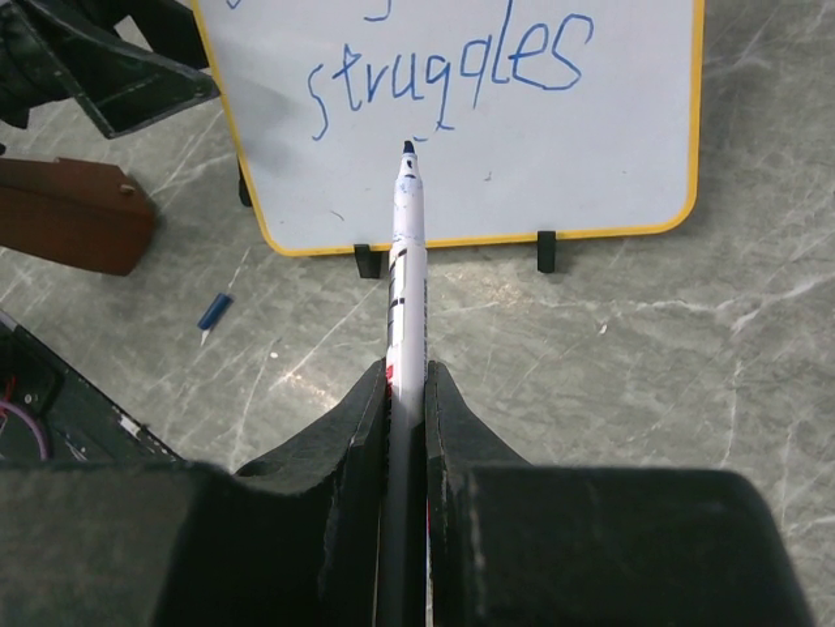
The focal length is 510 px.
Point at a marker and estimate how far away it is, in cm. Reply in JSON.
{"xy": [401, 575], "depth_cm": 10.3}
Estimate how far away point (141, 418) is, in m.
0.520
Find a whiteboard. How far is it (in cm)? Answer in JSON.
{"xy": [549, 111], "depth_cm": 34.0}
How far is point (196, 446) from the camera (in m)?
0.490
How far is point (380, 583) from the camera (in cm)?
10.5
